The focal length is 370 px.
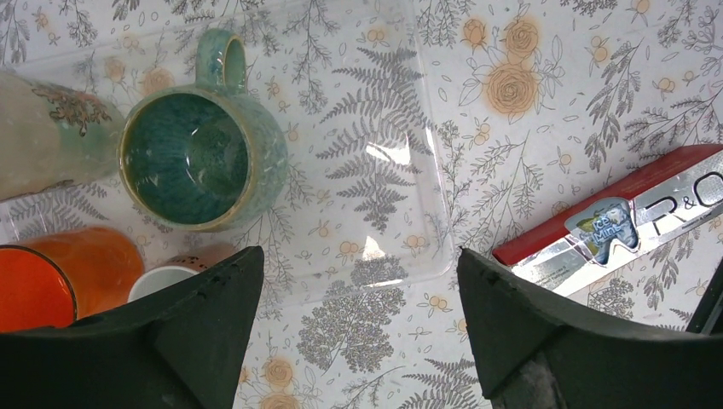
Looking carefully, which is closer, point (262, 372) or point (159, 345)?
point (159, 345)

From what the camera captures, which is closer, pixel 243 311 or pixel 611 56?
pixel 243 311

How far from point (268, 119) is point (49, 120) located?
138 mm

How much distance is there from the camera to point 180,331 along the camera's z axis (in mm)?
83

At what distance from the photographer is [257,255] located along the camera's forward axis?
14.0 centimetres

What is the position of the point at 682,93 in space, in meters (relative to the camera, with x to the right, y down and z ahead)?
(0.269, -0.097, 0.306)

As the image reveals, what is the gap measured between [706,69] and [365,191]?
0.30 meters

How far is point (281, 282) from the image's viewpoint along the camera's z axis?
339mm

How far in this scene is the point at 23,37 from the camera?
0.31m

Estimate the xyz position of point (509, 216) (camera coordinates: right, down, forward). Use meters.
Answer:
(0.130, 0.008, 0.326)

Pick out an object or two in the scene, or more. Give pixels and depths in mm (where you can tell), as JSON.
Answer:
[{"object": "upright teal mug", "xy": [205, 157], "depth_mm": 311}, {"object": "orange cup", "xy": [50, 286], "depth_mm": 256}, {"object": "clear tray", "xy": [384, 161]}, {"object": "beige cup", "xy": [43, 136], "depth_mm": 228}]

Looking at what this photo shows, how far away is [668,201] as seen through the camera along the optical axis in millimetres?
279

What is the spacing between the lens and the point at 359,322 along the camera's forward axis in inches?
13.55

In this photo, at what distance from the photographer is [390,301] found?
1.116ft

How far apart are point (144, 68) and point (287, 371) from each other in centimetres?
30.4

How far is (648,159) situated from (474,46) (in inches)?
7.14

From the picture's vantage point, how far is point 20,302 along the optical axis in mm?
268

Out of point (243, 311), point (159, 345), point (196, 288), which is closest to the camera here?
point (159, 345)
